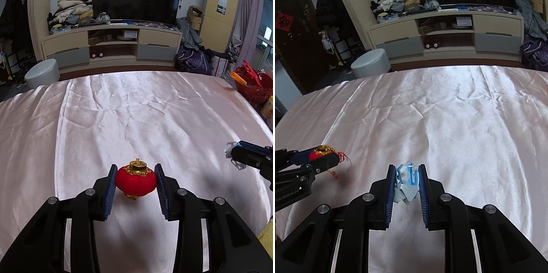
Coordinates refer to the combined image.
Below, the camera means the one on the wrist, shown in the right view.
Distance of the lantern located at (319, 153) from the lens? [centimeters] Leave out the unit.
16.9
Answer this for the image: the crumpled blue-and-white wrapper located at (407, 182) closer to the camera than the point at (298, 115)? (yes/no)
yes
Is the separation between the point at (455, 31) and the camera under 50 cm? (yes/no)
no
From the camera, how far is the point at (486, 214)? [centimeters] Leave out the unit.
6.5
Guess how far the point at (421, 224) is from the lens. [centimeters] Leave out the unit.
16.1
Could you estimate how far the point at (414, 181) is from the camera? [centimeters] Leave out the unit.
12.5
